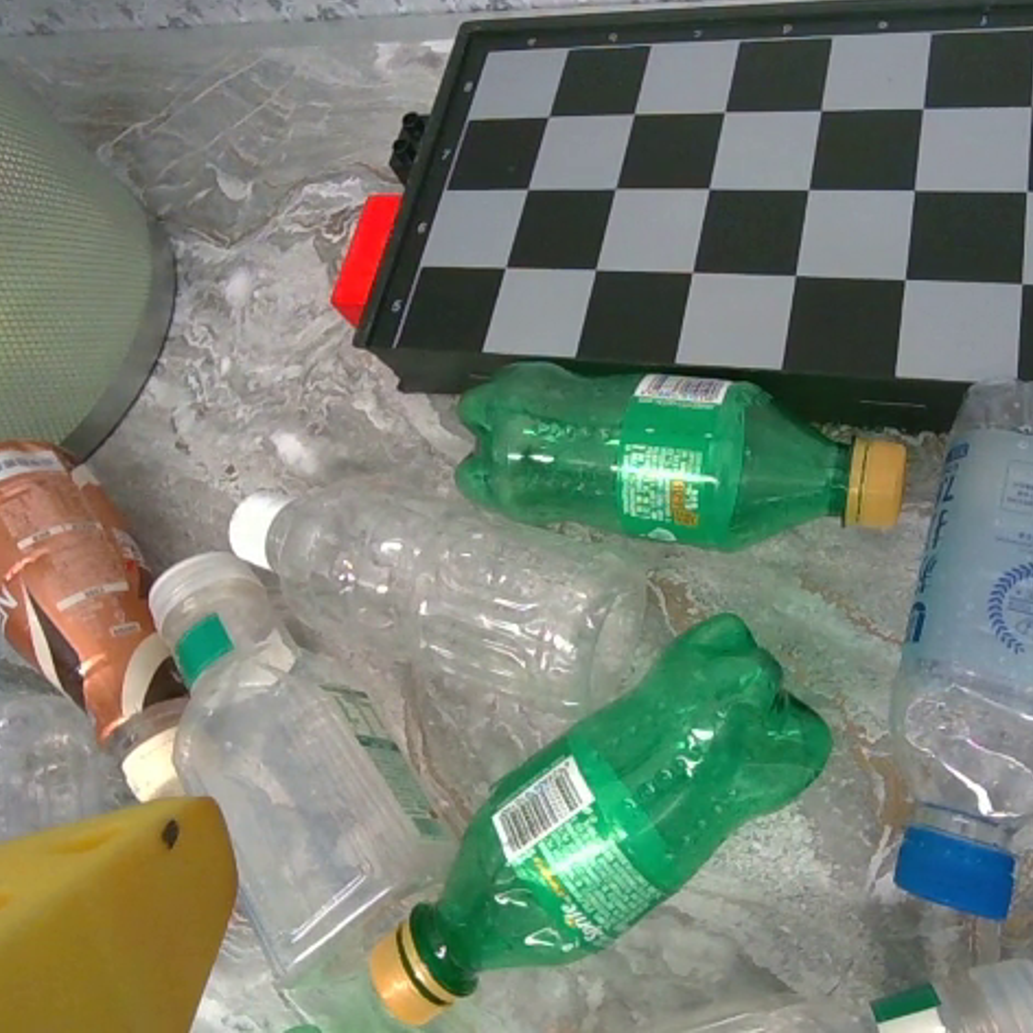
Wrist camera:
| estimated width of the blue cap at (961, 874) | 2cm |
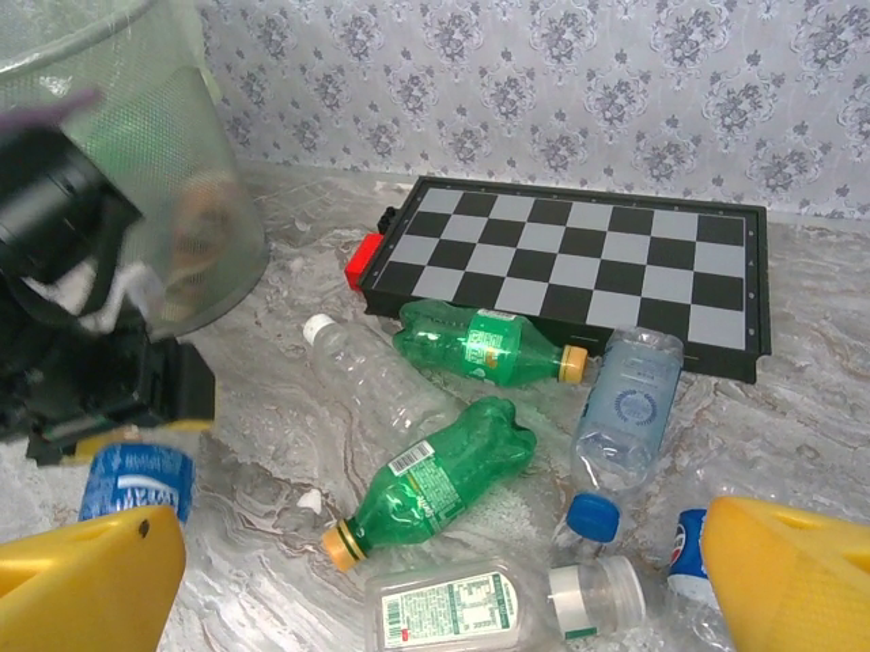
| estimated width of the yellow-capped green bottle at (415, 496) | 6cm |
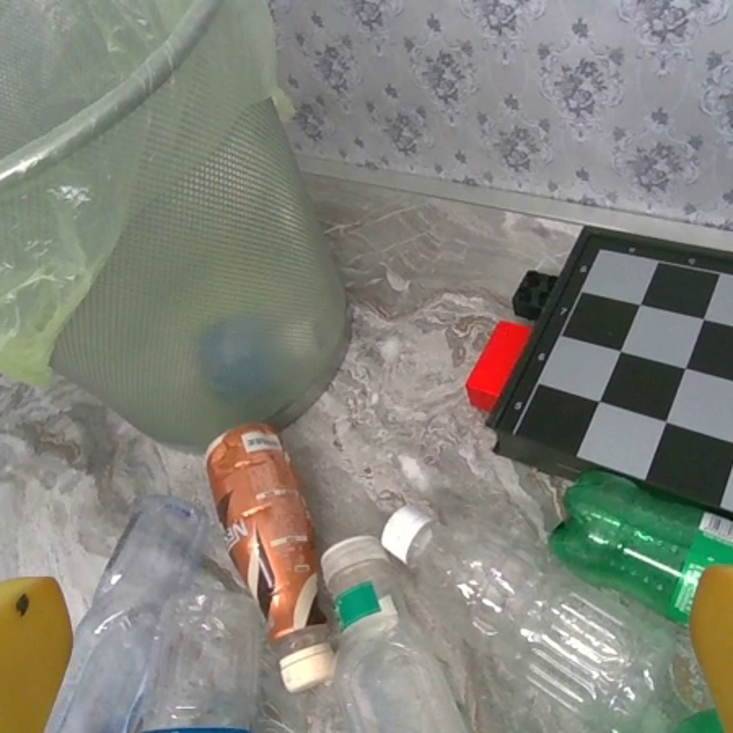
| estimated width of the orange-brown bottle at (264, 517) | 5cm |
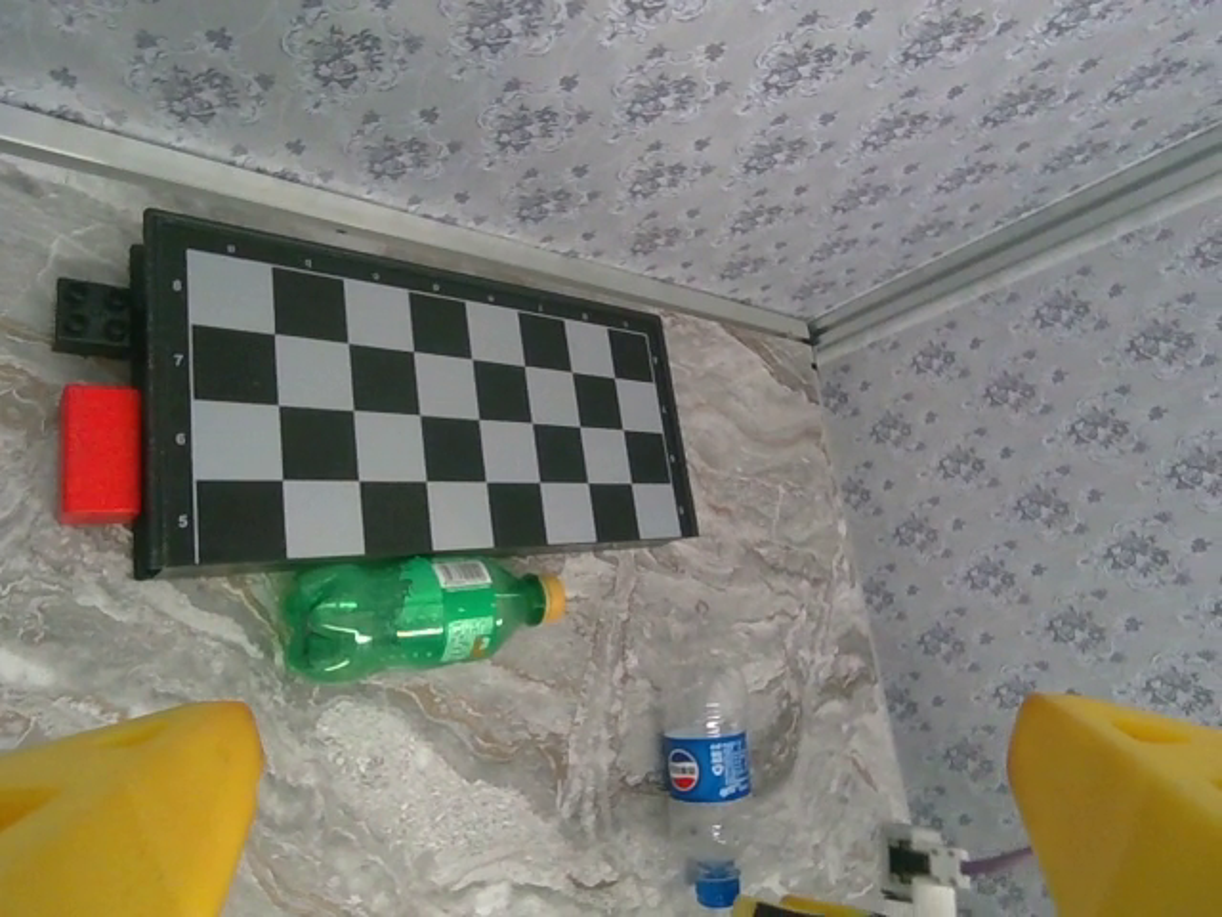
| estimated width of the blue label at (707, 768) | 5cm |
